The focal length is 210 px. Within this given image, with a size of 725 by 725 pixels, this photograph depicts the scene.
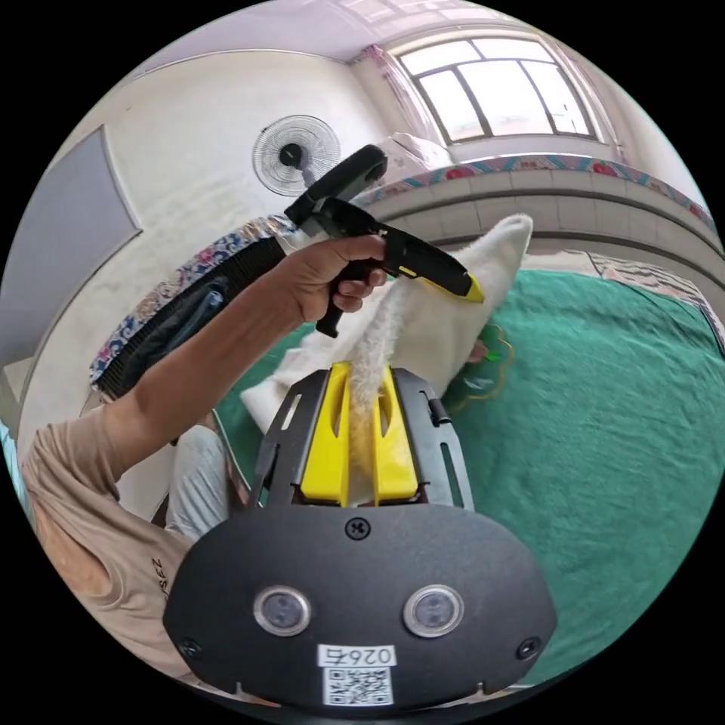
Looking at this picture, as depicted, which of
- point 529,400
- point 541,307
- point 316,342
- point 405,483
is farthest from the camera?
point 316,342

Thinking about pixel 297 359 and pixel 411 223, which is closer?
pixel 297 359

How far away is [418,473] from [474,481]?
26.6cm

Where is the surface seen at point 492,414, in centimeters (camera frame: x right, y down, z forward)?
(21.3, 7.5, 29.8)

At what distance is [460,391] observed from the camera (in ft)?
1.163

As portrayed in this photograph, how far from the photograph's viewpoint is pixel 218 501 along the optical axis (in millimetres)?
451

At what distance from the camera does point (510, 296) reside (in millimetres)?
452

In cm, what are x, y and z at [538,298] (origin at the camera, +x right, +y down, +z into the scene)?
(44.4, -17.4, 39.9)

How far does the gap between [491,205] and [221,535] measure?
68.13 inches

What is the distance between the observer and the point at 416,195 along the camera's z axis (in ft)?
4.003

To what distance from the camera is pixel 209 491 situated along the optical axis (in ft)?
1.453

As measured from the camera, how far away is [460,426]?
0.316 m

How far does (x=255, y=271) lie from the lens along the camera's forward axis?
4.503 feet

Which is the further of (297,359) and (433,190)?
(433,190)

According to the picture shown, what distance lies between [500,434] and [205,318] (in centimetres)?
99.0

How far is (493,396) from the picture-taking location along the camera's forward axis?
31.5 cm

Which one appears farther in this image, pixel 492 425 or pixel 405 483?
pixel 492 425

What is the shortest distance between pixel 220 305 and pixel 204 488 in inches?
26.21

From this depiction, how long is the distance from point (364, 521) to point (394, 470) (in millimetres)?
22

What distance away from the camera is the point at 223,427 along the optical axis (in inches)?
25.11

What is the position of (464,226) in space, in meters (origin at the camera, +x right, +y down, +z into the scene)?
(0.745, -1.022, 1.222)

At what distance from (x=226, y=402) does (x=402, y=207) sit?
5.716 feet

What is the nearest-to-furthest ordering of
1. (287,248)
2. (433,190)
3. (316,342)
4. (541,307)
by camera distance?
(541,307), (316,342), (433,190), (287,248)
